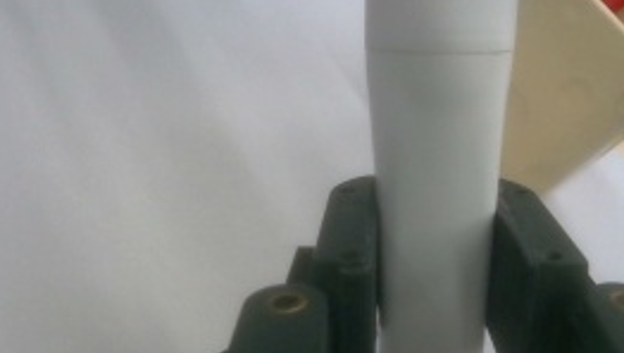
Q1. Would you say the white tube seen at (439, 137) sits under 10 cm away from the camera?
(1) Yes (2) No
A1. 1

Q2. Compare the spot at (387, 280) with the spot at (315, 149): which one is closer to the camera?
(1) the spot at (315, 149) (2) the spot at (387, 280)
A2. 2

Q3. Which is the closer of the two, the spot at (125, 98) or the spot at (439, 265)?
(1) the spot at (125, 98) (2) the spot at (439, 265)
A3. 2

